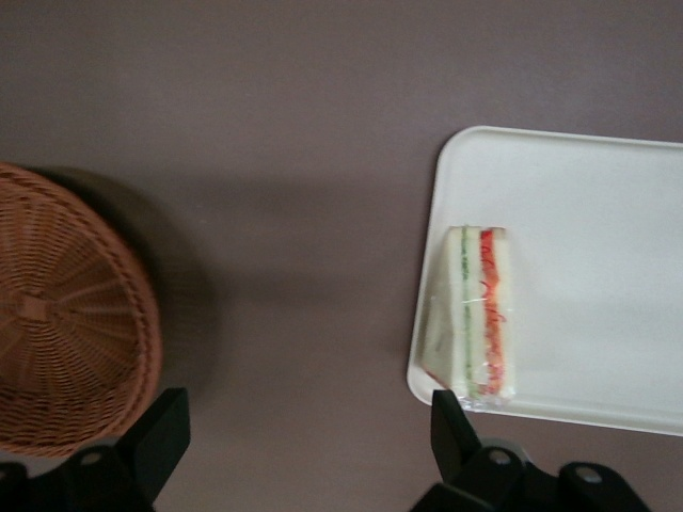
* **fingertip closer (the sandwich at (479, 321) or the tray at (598, 213)):** the sandwich
* **the reddish-brown woven basket at (64, 321) z-depth:** 40.7 centimetres
* **side offset the reddish-brown woven basket at (64, 321):** 26.3 centimetres to the left
